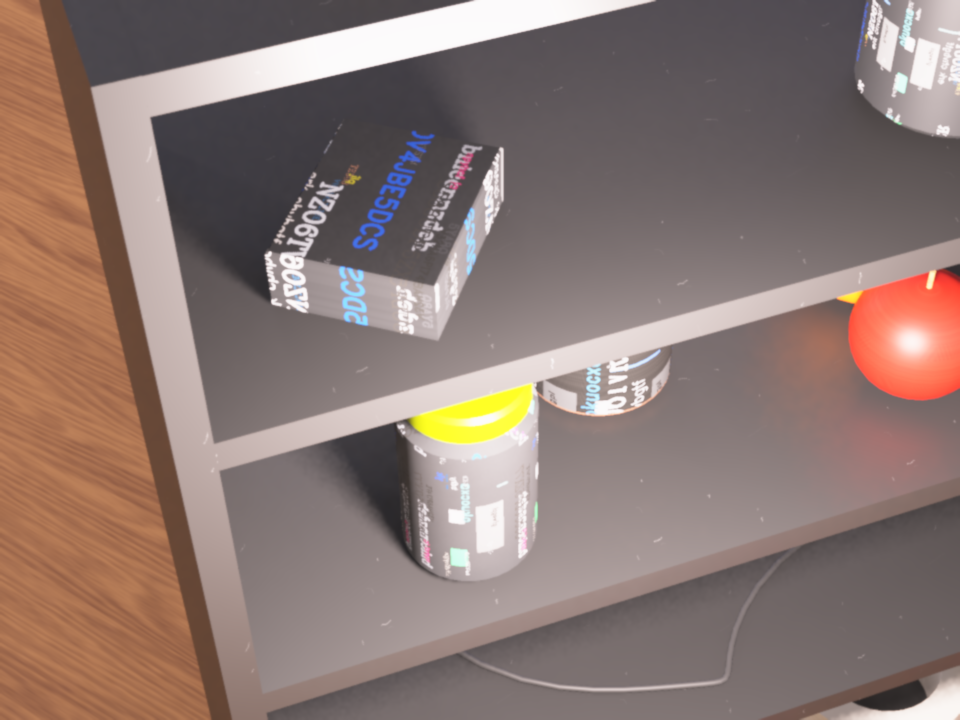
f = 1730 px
From the box at (387,228) to the jar at (470,484) it is 4.9 inches.
The camera is separated from pixel (606,717) by 35.9 inches.
The box at (387,228) is at a depth of 25.7 inches.
Along the camera's viewing axis, the jar at (470,484) is 28.3 inches out.
The straight-line distance between pixel (825,717) and pixel (956,506) is 6.0 inches.
The camera is separated from pixel (825,717) by 41.0 inches.
Measured from the camera, pixel (627,235) is 27.1 inches away.
